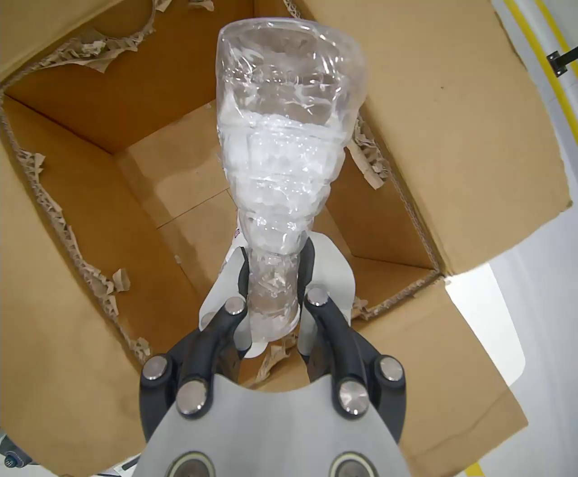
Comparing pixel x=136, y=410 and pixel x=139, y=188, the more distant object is pixel x=139, y=188.
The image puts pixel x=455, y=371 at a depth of 0.16 m.
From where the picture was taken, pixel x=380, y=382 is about 0.06 m away.
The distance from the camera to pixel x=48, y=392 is 0.14 m.
